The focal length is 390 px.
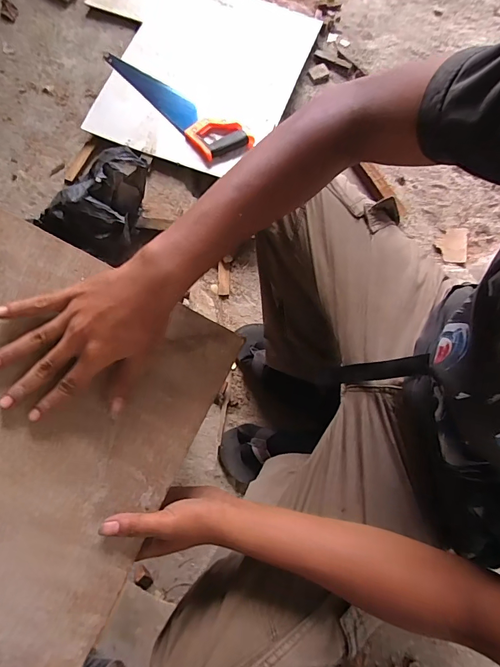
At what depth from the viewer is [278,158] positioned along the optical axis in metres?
0.344

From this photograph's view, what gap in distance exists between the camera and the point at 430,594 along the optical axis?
0.348 metres

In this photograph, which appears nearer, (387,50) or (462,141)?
(462,141)

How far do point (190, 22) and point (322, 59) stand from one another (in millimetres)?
367

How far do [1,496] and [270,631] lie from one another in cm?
29.7

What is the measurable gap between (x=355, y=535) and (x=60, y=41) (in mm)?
1308

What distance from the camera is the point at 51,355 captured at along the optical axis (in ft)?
1.138

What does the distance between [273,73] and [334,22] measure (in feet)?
0.765

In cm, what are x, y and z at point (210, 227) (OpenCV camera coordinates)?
(-3.6, -9.5, 35.0)

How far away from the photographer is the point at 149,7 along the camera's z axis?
1.029m

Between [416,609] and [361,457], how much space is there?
0.166m

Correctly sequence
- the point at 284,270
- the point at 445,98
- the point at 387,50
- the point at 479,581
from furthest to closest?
1. the point at 387,50
2. the point at 284,270
3. the point at 479,581
4. the point at 445,98

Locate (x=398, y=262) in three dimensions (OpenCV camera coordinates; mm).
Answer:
(212, -101, 551)

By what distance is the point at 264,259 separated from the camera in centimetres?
65.6

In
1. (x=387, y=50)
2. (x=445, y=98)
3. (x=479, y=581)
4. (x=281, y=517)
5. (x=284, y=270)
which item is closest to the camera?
(x=445, y=98)

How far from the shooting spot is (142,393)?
1.277ft

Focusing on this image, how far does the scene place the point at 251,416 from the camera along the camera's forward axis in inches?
32.72

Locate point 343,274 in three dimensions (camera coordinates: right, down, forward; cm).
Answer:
(13.0, -8.1, 53.9)

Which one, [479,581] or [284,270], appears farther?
[284,270]

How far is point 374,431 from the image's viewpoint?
495 millimetres

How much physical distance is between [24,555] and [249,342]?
558mm

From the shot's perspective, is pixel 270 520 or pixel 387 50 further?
pixel 387 50

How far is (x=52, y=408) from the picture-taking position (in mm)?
356
